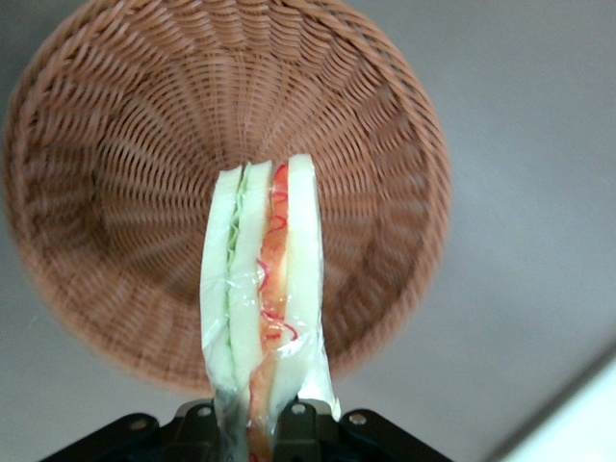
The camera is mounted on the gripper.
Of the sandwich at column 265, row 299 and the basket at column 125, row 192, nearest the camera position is the sandwich.
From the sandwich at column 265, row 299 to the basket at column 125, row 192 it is 20.0 cm.
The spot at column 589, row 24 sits 28.1 cm from the camera.
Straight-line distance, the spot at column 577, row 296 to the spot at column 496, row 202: 13.1 cm.
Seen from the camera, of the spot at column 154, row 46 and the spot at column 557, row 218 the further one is the spot at column 557, row 218.
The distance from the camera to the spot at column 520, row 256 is 33.5 cm.
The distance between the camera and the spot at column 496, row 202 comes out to 31.8 cm.
